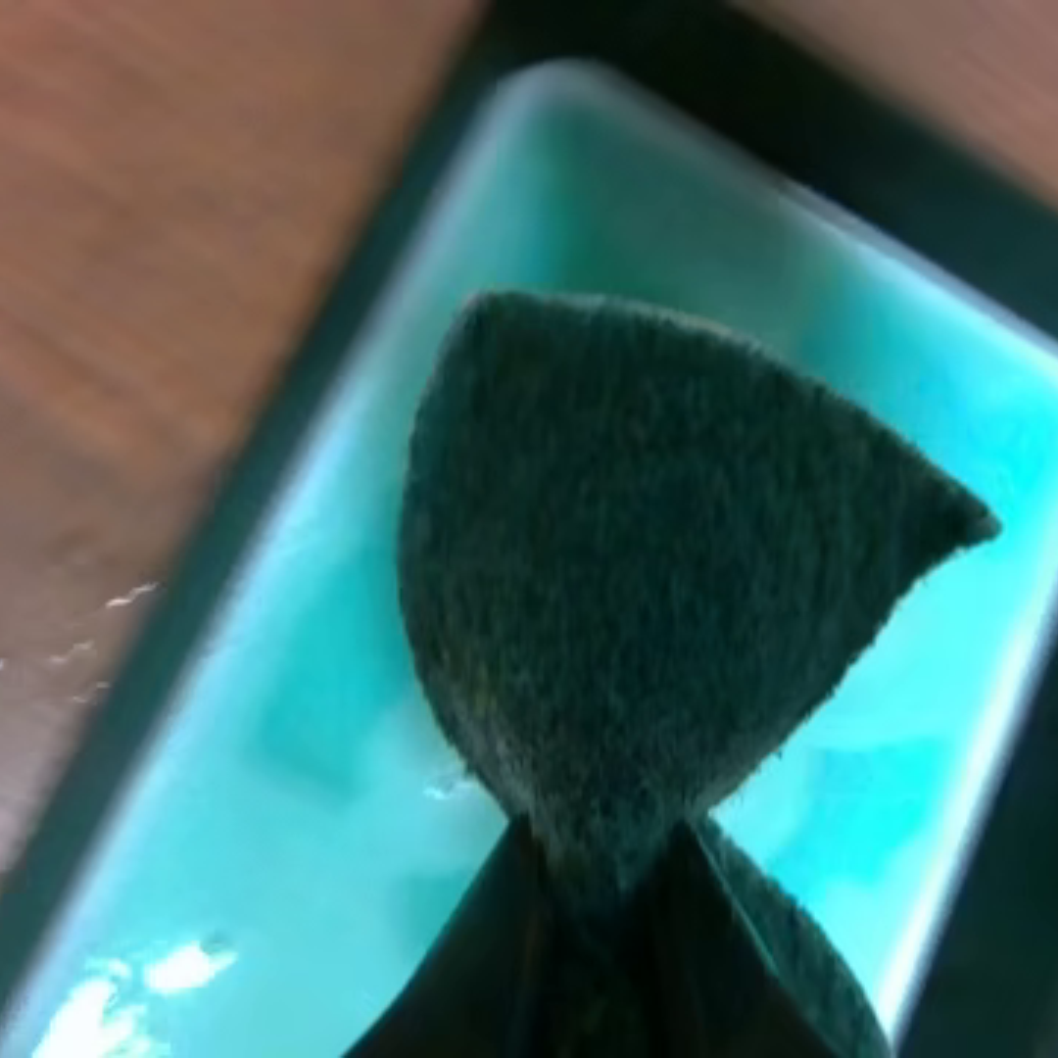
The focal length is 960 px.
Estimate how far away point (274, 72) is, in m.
0.20
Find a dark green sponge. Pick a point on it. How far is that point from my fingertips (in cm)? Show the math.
Where the fingertips would meet: at (589, 870), depth ≈ 9.5 cm
Dark green sponge: at (680, 524), depth ≈ 8.5 cm
Forward = object depth - fingertip depth = 8.5 - 9.5 = -1.0 cm
Right of the fingertips ≈ 0.8 cm
Down from the fingertips ≈ -3.4 cm
Straight-line distance = sqrt(forward^2 + right^2 + down^2) = sqrt((-1.0)^2 + 0.8^2 + (-3.4)^2) = 3.6 cm
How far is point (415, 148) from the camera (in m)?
0.20
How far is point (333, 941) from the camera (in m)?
0.19
